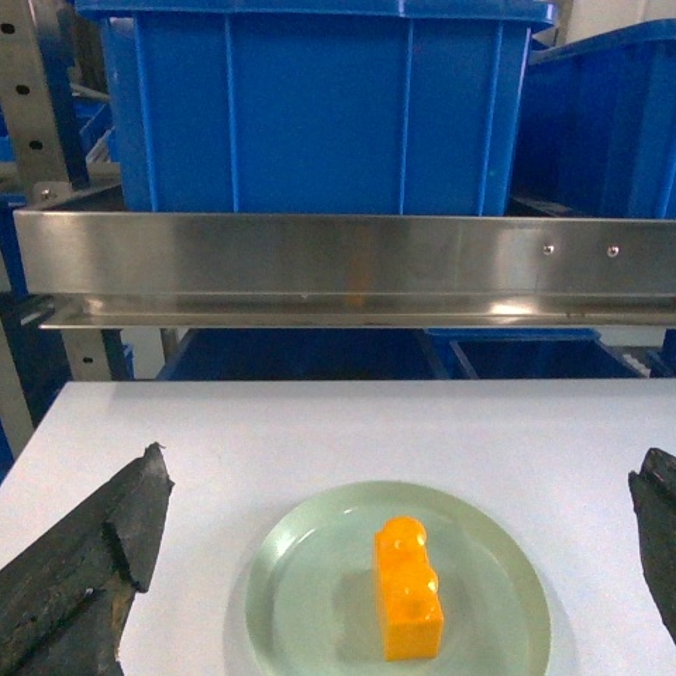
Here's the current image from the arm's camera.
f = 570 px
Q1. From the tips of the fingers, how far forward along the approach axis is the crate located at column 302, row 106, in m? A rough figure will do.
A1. 0.39 m

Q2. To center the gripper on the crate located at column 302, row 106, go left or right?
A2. Left

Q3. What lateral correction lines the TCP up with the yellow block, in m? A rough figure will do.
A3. Right: 0.03 m

